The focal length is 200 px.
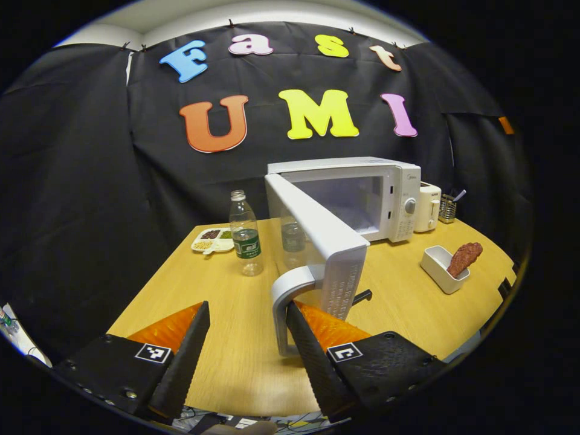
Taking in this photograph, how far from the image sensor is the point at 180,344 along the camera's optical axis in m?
0.068

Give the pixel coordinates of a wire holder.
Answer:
(447, 206)

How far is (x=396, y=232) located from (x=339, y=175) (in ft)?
0.795

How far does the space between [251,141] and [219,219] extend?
40.7 cm

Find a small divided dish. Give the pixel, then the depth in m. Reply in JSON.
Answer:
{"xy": [211, 240], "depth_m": 0.576}

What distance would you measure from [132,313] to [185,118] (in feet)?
2.762

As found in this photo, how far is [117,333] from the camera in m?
0.193

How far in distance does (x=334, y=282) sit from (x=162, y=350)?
0.356 ft

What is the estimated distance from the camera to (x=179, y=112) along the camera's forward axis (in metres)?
0.627

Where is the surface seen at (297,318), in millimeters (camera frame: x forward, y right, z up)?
(115, 8, -76)

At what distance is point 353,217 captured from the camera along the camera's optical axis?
0.592 meters

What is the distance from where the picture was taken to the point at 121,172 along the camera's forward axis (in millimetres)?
545

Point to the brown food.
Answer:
(464, 259)

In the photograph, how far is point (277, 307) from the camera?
132mm

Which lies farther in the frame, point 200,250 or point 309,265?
point 200,250

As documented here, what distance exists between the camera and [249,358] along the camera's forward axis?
0.214 metres

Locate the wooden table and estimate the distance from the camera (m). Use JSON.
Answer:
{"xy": [181, 283], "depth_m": 0.386}

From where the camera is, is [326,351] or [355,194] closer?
[326,351]

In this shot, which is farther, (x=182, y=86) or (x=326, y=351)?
(x=182, y=86)

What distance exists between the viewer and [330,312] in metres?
0.131

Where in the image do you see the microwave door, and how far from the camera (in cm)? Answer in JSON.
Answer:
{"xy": [317, 232], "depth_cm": 13.0}

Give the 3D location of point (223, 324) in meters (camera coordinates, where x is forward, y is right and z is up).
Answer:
(0.282, -0.109, -0.219)

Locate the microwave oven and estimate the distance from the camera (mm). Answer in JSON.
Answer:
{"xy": [362, 196], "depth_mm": 567}
